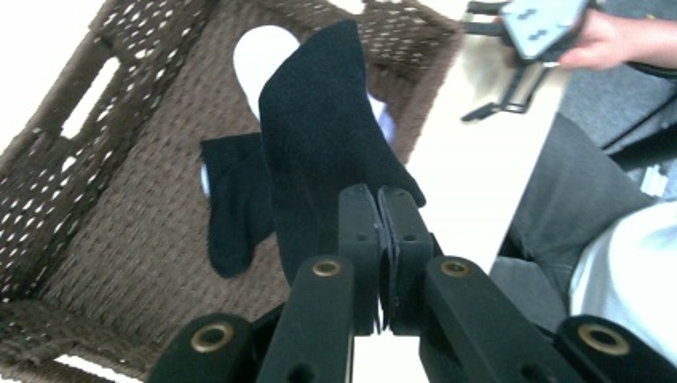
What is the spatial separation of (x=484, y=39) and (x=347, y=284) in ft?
1.519

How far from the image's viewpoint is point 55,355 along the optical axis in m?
0.255

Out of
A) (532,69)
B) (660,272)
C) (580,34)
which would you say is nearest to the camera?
(580,34)

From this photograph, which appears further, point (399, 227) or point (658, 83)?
point (658, 83)

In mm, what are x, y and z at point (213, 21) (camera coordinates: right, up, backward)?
(-139, 188, -380)

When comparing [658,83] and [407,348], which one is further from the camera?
[658,83]

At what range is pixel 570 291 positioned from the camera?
0.538 meters

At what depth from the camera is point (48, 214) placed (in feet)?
0.986

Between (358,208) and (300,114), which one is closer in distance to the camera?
(358,208)

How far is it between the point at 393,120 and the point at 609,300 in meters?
0.379

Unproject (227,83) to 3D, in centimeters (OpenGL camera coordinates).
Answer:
(-12.2, 11.8, -37.8)

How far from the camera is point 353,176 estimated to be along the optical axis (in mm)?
158

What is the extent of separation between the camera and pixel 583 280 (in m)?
0.510

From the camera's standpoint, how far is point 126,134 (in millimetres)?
353

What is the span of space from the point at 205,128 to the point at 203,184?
0.060 m

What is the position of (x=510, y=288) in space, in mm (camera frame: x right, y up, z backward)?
(272, -153, -547)

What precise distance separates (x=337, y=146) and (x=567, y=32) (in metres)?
0.299

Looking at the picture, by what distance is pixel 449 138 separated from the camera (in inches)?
16.43

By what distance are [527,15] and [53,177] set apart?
17.63 inches

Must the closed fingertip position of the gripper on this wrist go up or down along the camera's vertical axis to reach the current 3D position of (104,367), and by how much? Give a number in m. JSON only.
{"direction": "down", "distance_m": 0.132}

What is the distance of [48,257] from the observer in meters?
0.324

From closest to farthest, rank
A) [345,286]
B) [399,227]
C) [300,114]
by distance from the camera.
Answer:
[345,286] < [399,227] < [300,114]

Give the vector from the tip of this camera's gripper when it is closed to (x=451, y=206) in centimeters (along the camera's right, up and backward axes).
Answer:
(12.4, -1.0, -29.8)

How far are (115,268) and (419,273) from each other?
14.21 inches

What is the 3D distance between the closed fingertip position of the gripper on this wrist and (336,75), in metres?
0.079

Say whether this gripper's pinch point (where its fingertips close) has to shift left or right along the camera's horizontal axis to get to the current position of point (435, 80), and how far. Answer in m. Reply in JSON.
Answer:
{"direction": "right", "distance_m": 0.073}

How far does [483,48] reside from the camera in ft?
1.422
